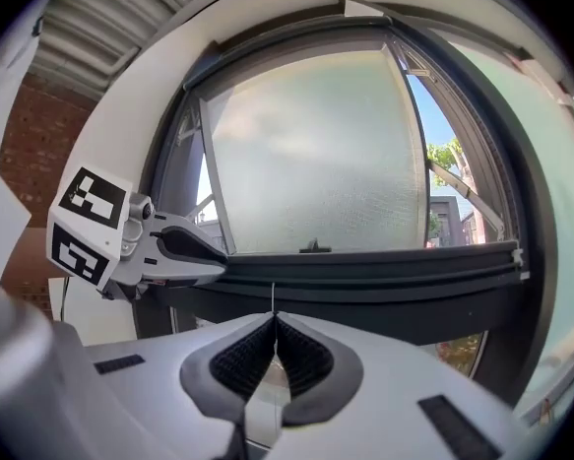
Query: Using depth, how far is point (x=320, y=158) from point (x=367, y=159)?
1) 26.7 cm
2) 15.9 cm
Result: 2
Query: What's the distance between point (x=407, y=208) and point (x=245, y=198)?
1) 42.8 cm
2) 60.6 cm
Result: 2
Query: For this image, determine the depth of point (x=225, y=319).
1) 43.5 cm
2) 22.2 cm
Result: 2
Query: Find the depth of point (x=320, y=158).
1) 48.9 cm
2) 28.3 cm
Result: 1
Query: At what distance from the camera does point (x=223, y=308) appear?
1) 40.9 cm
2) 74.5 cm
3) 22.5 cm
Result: 3
